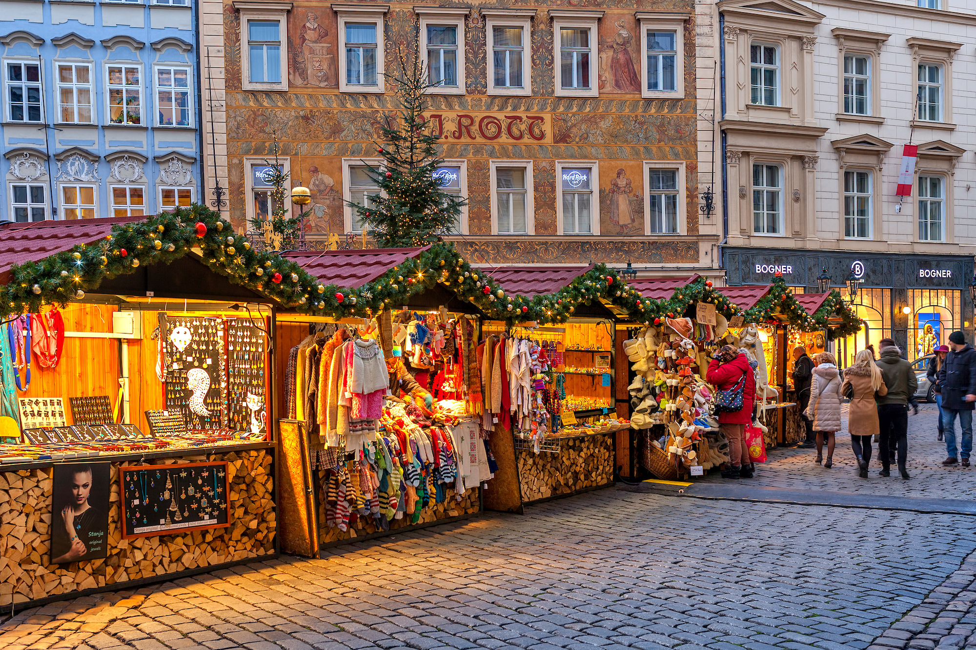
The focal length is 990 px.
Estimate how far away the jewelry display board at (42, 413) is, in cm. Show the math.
Edge pixels: (20, 413), (64, 411)
Actual size ~ 35.1 cm
Size in the image = sqrt((64 - 20)**2 + (413 - 411)**2) = 44 px
Distance = focal length * actual size / size in the image = 990 * 35.1 / 44 = 789.8 cm
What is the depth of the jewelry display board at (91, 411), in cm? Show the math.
Edge pixels: (71, 411), (112, 409)
Actual size ~ 33.7 cm
Size in the image = sqrt((112 - 71)**2 + (411 - 409)**2) = 41 px
Distance = focal length * actual size / size in the image = 990 * 33.7 / 41 = 813.7 cm
